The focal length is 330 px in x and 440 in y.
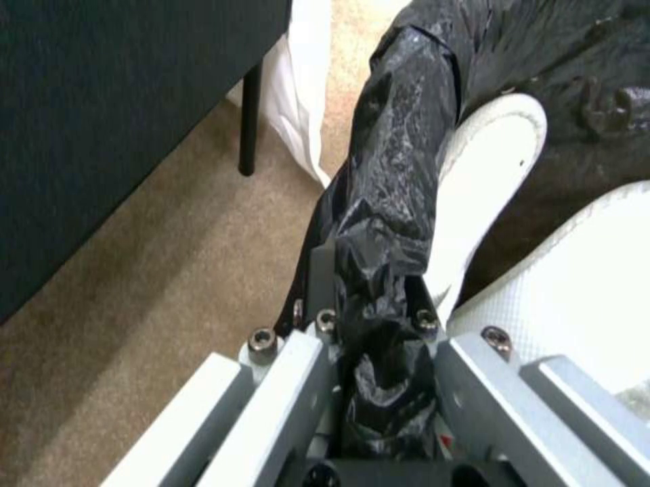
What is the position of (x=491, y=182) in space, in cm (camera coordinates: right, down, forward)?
(9.0, -2.4, 17.8)

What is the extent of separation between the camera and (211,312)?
0.436m

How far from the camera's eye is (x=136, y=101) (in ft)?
0.758

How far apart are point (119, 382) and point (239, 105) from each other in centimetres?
37.1

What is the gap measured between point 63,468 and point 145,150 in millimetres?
267

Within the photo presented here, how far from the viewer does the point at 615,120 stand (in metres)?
0.166

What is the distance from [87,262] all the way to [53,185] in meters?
0.260

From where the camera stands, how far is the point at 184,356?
1.331 ft

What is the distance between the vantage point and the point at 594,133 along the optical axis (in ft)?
0.565

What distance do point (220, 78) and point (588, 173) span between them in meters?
0.295

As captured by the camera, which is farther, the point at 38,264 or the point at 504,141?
the point at 38,264

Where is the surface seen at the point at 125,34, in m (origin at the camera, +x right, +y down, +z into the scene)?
(-0.121, -0.094, 0.200)

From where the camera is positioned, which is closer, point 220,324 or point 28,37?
point 28,37

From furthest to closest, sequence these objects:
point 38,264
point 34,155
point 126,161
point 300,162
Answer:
point 300,162
point 126,161
point 38,264
point 34,155

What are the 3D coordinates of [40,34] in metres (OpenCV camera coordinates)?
(-0.135, -0.074, 0.158)

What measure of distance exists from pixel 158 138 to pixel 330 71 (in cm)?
49.7

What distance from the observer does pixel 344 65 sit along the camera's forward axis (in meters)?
0.714

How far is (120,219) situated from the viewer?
1.478ft

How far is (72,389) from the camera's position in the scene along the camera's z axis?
360mm

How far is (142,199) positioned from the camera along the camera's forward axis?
1.545 ft

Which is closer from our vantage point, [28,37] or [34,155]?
[28,37]

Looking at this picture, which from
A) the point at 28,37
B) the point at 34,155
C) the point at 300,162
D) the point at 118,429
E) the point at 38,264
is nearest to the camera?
the point at 28,37

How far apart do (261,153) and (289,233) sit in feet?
0.412
